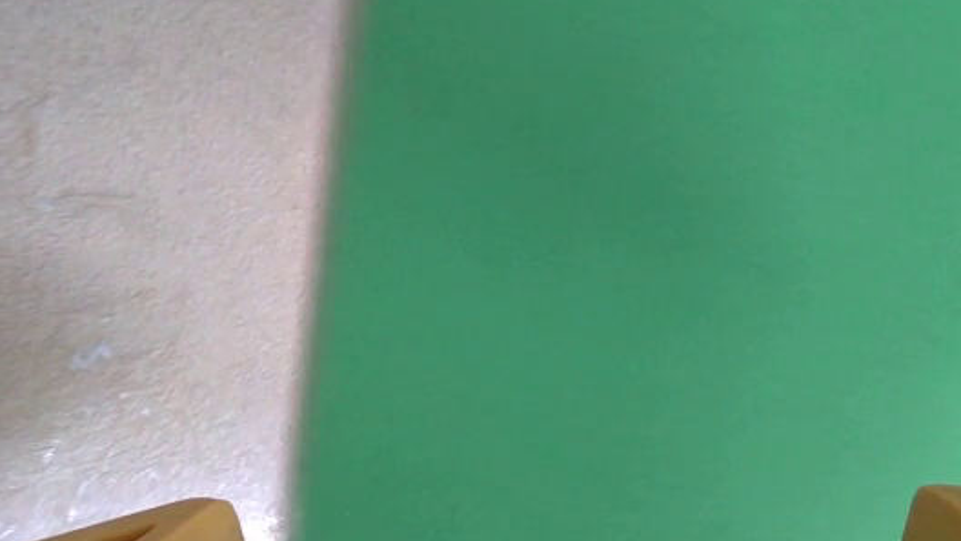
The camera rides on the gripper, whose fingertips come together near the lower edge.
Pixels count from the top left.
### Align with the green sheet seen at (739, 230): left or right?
Right.

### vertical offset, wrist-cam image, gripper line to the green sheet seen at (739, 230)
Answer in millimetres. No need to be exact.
It's 12 millimetres up.

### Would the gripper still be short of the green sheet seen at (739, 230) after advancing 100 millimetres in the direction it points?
no

